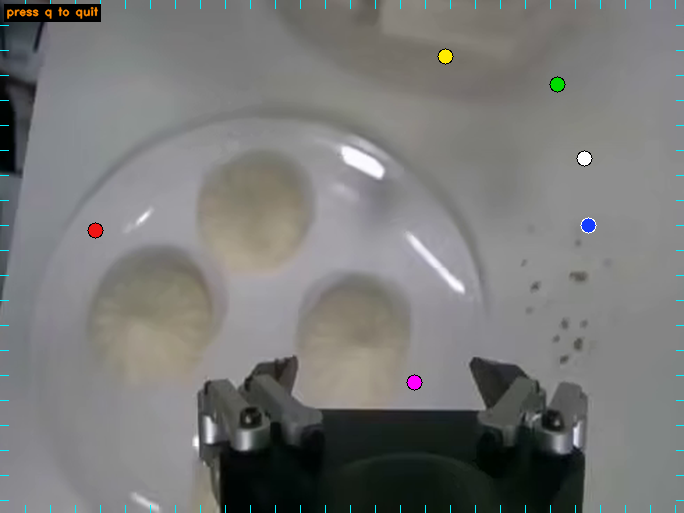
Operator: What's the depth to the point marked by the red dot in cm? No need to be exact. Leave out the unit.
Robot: 32
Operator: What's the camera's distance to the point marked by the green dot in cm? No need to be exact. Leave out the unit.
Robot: 37
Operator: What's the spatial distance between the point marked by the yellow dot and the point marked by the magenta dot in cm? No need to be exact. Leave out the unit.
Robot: 26
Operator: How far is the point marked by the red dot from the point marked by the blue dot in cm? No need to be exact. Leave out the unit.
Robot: 37
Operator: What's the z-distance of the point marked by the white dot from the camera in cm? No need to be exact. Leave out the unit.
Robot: 37
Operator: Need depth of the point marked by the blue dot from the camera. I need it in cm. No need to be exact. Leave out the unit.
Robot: 36
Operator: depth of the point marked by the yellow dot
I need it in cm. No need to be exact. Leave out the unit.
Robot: 37
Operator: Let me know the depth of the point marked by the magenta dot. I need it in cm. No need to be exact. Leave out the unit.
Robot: 34
